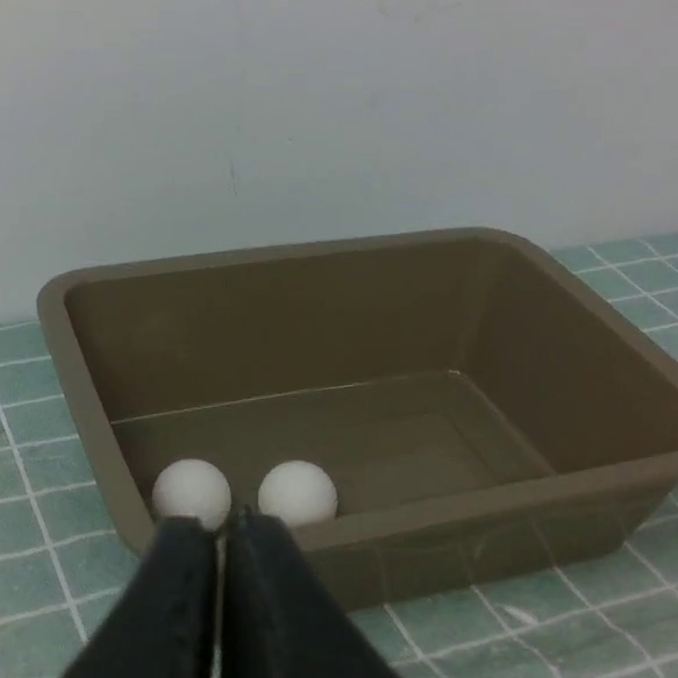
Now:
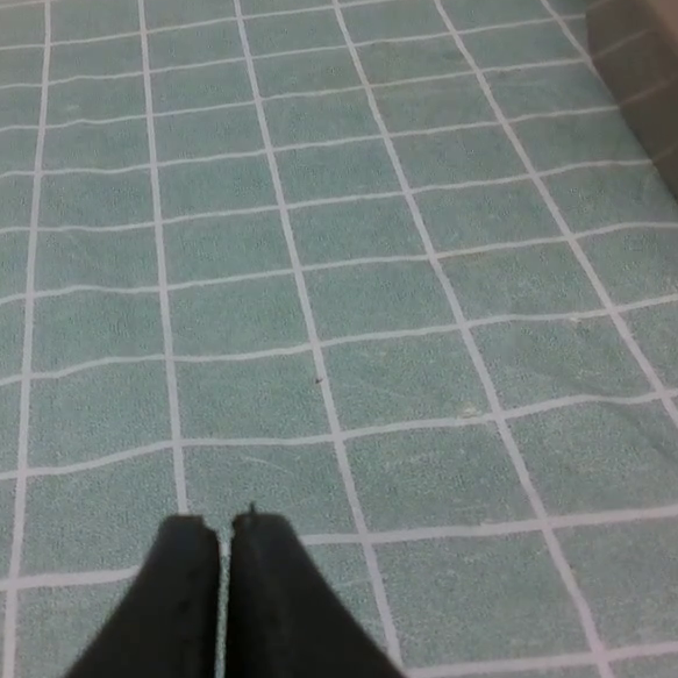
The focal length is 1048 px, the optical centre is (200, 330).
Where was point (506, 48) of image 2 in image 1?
[37, 421]
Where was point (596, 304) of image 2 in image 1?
hidden
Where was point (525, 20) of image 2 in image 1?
[51, 395]
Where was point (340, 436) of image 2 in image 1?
out of view
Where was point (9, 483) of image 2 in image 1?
out of view
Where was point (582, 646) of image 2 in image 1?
out of view
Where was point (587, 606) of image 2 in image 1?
out of view
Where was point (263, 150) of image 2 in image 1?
out of view
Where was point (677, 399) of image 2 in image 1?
out of view
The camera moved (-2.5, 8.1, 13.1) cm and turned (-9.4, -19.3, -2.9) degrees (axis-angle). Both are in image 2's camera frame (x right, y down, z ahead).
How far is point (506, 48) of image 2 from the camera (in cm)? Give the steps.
Same point in image 1: (37, 421)
Lens distortion: small
Without the rotation = (37, 421) rotated by (9.4, 19.3, 2.9) degrees = (394, 248)
Parallax in y = 248 − 48 = 200 px
Pixels from centre = 248 − 330 = -82 px
Depth = (focal length × move down − pixels from centre × move ahead) / parallax = (1048 × 8.1 − (-82) × 13.1) / 200 = (8488.8 − (-1074.2)) / 200 = 9563 / 200 = 47.8 cm
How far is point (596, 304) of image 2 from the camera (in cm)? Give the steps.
Same point in image 1: hidden, so can't triangulate
Depth ≈ 34.4 cm
